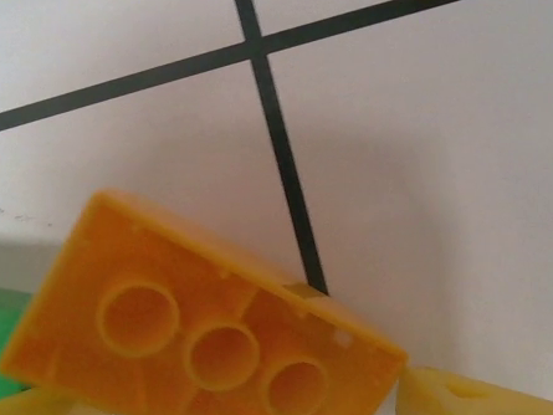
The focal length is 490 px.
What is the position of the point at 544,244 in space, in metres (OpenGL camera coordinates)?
(0.056, -0.008, -0.106)

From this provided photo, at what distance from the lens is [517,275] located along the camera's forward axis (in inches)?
4.20

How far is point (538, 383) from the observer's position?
107 millimetres

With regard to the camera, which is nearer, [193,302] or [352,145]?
[193,302]

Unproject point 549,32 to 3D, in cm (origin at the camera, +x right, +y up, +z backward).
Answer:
(5.6, 3.6, -10.6)

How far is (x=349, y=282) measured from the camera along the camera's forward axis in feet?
0.350

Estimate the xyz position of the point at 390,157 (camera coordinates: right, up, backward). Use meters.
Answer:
(0.024, 0.011, -0.106)

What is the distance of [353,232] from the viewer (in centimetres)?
10.6

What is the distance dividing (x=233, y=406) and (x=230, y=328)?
1.2cm

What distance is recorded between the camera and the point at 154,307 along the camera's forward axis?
7.1cm

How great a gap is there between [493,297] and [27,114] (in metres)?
0.109

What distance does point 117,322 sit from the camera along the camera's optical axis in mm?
69

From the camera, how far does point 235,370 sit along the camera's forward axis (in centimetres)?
7.4

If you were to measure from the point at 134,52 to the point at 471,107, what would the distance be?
0.073m

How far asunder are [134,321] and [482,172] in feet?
0.253

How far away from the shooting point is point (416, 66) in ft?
0.347

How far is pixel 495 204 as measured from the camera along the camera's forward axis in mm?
106

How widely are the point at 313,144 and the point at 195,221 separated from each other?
0.099 ft

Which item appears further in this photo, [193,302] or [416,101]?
[416,101]

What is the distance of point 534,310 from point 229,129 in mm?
75

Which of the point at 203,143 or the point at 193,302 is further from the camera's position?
the point at 203,143
